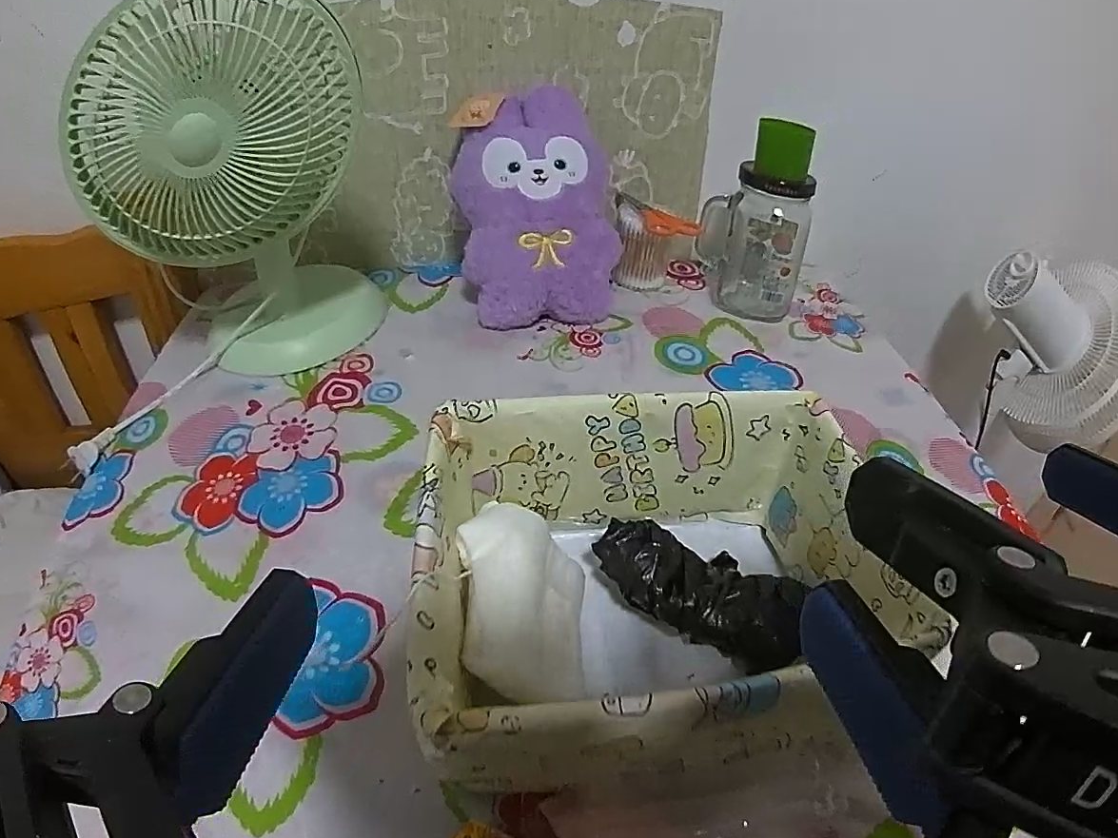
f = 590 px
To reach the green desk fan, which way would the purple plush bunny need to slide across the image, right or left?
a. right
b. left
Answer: b.
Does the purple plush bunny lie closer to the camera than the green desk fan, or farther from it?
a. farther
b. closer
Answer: a.
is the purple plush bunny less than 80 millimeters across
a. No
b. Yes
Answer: a.
